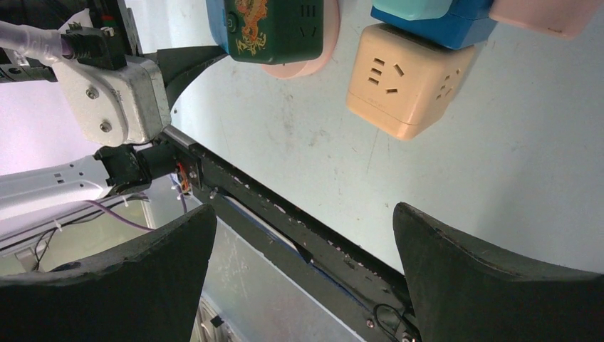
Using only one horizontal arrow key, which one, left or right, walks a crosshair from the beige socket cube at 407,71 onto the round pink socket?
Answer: left
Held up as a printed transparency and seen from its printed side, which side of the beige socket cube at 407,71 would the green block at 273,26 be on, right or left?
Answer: left
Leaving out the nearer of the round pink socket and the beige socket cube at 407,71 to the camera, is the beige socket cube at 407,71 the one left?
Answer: no
